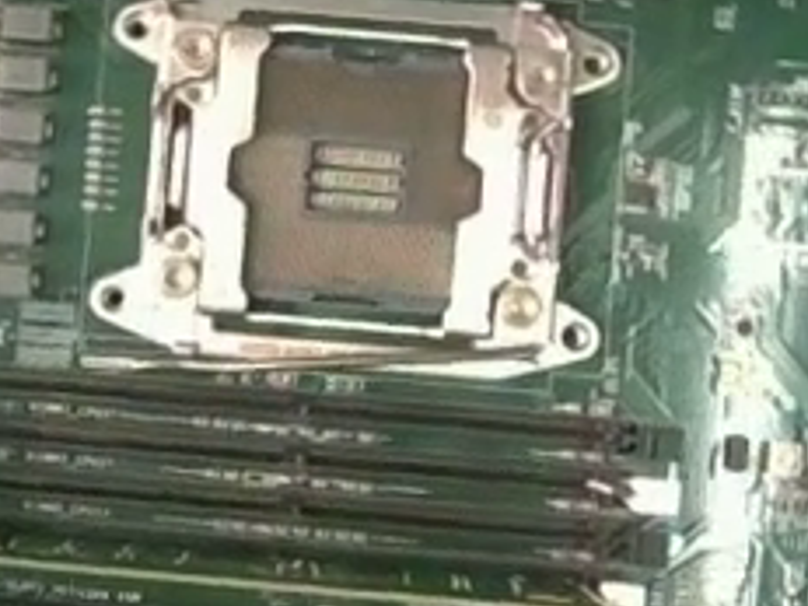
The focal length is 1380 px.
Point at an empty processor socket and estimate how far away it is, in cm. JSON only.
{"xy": [344, 180], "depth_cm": 28.1}
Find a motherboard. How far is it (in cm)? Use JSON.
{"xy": [778, 246], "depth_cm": 28.1}
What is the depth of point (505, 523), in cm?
27.9
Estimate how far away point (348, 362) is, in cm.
28.1
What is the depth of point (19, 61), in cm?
28.0
